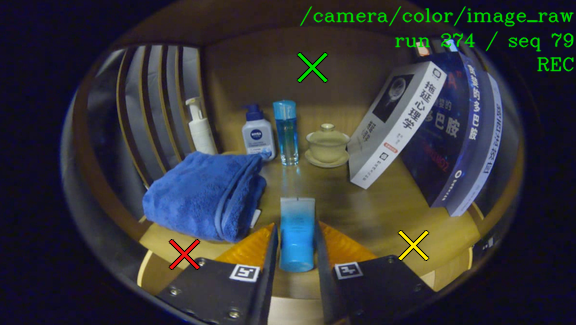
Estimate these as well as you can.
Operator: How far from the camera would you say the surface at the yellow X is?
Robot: I'd estimate 11.4 centimeters.
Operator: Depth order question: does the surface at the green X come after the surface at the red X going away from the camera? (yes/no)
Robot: yes
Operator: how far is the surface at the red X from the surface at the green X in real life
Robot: Straight line: 43.3 centimeters.
